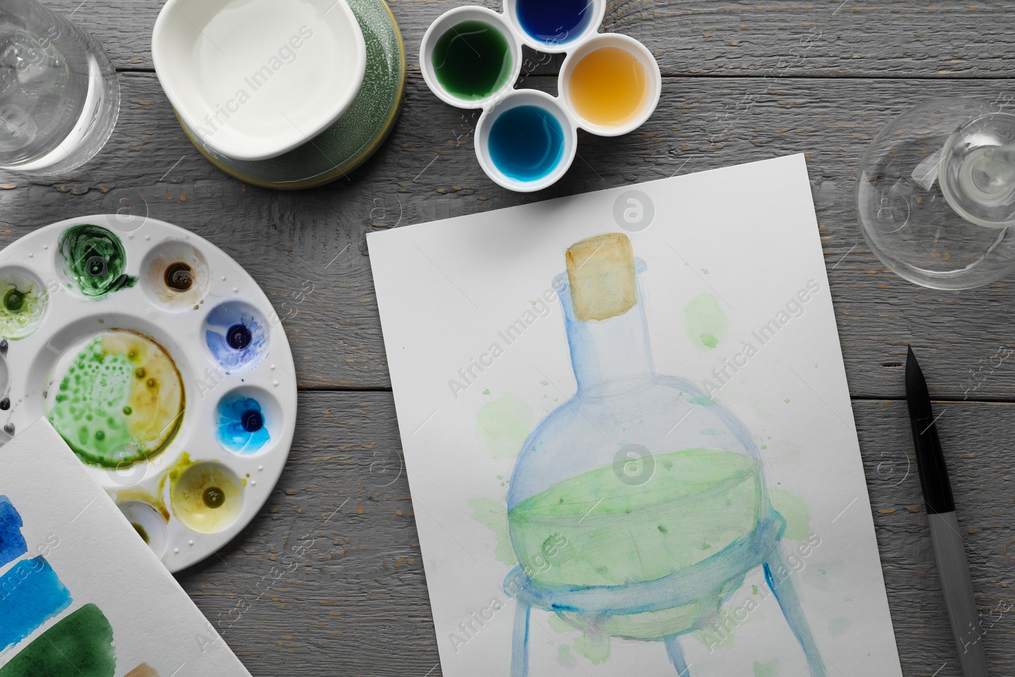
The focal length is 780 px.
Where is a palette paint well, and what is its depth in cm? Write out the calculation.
Location: (609, 86)
Edge pixels: (573, 106), (644, 67)
Apparent span = sqrt((644 - 573)^2 + (106 - 67)^2) = 81 px
True span ≈ 3.7 cm
Distance from the camera = focal length * true span / apparent span = 780 * 3.7 / 81 = 35.6 cm
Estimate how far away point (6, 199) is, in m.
0.381
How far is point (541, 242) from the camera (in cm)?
37.3
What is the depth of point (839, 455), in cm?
36.7
